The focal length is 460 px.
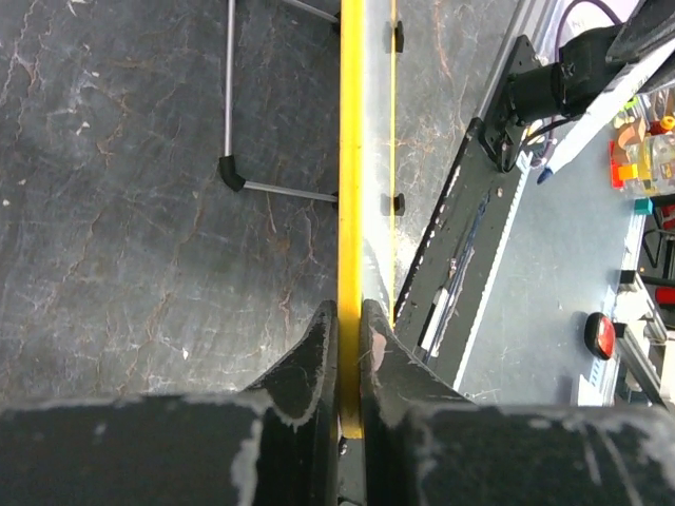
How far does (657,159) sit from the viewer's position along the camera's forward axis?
837 mm

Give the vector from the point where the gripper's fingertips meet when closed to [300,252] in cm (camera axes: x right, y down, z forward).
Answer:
(-3.4, -1.9, 21.5)

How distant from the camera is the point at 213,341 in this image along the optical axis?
31.6 cm

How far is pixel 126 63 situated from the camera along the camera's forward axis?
0.285m

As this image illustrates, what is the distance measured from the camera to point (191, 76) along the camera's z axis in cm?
31.1

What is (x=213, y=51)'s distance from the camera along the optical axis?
0.322 metres

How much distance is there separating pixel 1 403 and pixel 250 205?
185mm

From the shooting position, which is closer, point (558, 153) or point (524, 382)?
point (558, 153)

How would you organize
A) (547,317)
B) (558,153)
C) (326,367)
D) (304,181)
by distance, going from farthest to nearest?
(547,317)
(304,181)
(558,153)
(326,367)

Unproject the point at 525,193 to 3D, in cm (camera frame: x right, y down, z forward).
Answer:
(25.4, -8.0, 60.4)

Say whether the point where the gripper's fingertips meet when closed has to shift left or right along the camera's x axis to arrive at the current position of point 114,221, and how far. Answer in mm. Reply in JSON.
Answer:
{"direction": "left", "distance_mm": 138}

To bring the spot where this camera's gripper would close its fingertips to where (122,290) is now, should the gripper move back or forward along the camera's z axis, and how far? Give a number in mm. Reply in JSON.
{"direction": "forward", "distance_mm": 130}

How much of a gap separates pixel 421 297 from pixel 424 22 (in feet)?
0.950

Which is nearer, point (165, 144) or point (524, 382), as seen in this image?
point (165, 144)

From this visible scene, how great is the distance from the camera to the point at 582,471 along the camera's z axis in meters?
0.031

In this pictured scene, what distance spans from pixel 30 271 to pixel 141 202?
0.071m

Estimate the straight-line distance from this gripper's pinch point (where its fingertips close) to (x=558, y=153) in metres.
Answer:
0.110

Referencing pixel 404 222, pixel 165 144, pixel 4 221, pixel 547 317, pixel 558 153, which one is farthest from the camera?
pixel 547 317

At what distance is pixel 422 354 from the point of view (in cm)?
45.6

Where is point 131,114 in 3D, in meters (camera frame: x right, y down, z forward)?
(-0.127, -0.086, 0.286)

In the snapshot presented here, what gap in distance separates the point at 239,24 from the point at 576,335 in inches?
25.56

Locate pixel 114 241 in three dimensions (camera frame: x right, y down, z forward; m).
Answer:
(-0.133, -0.007, 0.277)

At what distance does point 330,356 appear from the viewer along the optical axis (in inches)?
3.85

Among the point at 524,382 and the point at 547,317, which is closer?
the point at 524,382

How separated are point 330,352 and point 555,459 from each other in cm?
7.2

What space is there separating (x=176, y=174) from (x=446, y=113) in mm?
316

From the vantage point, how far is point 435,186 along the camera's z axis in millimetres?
481
